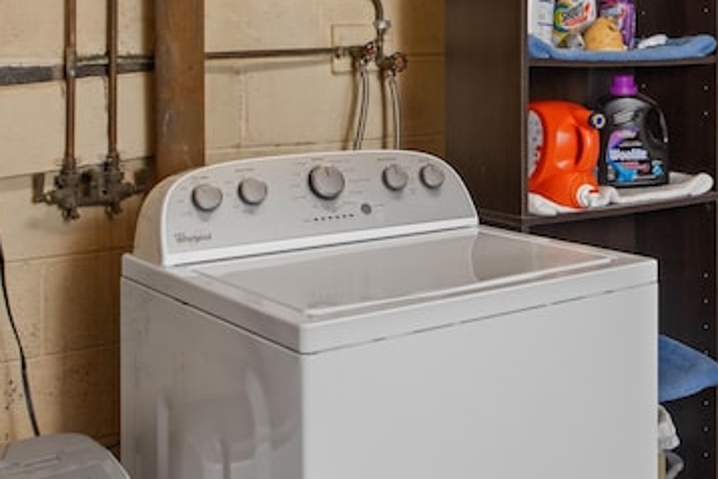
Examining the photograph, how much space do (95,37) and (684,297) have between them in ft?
5.01

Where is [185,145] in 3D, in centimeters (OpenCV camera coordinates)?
(-35, -19, 222)

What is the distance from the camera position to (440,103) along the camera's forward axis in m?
2.72

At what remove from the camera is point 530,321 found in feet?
5.60

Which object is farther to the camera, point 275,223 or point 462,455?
point 275,223

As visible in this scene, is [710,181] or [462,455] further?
[710,181]

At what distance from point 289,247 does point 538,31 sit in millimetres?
826

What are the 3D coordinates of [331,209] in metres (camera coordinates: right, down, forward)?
(-0.05, -0.06, 2.05)

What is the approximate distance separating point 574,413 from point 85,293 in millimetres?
1062

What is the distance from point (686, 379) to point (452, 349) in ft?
2.85

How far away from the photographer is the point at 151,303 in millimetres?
1931

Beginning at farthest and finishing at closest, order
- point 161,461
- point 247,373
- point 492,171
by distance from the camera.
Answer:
point 492,171 → point 161,461 → point 247,373

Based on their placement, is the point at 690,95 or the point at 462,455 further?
the point at 690,95

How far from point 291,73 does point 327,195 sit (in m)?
0.55

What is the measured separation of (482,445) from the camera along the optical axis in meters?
1.68

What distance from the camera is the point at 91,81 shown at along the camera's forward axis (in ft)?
7.35

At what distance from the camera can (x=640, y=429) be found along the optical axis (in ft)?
6.17

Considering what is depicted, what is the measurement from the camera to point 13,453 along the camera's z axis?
1901 mm

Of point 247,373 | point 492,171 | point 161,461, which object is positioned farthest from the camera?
point 492,171

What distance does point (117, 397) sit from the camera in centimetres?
234

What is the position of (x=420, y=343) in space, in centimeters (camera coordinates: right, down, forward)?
(9, 15, 160)

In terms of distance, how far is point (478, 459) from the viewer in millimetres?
1680

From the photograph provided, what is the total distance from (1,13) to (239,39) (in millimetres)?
504
